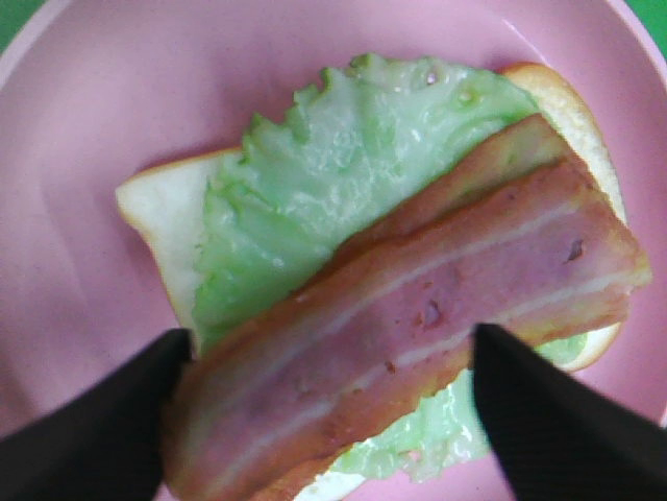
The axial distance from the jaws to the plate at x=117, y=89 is 3.6 cm.
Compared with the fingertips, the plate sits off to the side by 5.4 cm left.
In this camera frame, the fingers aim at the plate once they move up.
